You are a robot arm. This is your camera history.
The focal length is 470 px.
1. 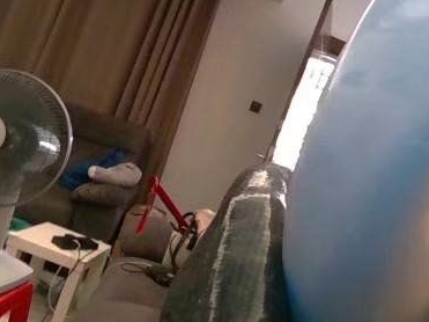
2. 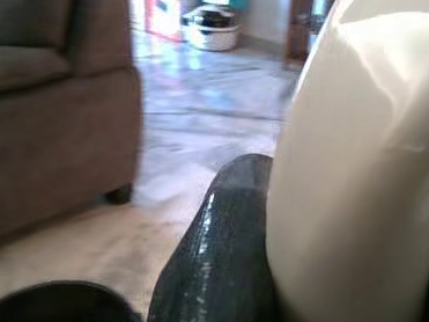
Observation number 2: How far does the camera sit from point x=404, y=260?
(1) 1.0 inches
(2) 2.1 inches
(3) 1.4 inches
(2) 2.1 inches
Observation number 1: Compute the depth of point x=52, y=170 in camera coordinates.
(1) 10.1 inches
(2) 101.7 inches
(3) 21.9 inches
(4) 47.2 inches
(4) 47.2 inches
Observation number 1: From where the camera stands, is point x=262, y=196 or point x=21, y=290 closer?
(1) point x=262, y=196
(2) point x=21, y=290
(1) point x=262, y=196
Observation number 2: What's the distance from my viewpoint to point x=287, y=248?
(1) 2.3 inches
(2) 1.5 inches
(1) 2.3 inches
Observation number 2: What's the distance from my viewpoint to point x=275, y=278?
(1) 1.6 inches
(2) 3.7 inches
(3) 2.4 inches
(3) 2.4 inches
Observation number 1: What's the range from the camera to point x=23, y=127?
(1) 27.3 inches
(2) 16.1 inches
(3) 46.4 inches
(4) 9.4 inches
(3) 46.4 inches
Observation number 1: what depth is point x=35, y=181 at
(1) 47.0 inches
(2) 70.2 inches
(1) 47.0 inches
